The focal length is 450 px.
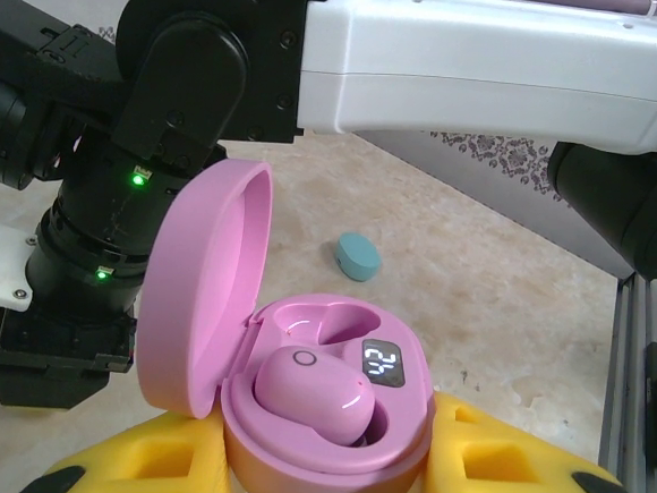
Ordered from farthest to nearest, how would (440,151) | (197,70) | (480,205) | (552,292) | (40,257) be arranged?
1. (440,151)
2. (480,205)
3. (552,292)
4. (40,257)
5. (197,70)

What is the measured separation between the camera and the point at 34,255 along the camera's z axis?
0.733ft

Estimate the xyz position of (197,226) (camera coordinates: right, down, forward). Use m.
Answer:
(-0.019, -0.003, 0.063)

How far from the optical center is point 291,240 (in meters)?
0.505

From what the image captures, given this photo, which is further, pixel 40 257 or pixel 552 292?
pixel 552 292

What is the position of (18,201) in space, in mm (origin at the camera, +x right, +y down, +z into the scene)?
(-301, -44, 426)

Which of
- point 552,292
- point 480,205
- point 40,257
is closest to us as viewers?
point 40,257

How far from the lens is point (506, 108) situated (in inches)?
7.73

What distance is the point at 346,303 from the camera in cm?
11.1

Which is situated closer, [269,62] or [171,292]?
[171,292]

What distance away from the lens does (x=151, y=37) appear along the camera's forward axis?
0.499 feet

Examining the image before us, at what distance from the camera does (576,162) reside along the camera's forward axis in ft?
0.895

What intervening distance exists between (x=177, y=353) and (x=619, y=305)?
2.320 ft

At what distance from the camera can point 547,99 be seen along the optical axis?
0.196 meters

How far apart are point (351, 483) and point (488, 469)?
2.3 centimetres

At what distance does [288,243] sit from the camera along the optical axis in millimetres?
499

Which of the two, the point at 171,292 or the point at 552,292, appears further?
the point at 552,292

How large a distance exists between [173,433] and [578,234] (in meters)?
0.807

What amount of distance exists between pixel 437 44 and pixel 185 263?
0.503 ft

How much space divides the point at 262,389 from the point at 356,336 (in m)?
0.040

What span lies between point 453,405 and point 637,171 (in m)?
0.220

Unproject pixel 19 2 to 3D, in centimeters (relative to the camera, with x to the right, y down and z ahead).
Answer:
(-12.7, -10.0, 18.3)

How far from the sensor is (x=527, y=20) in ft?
0.585
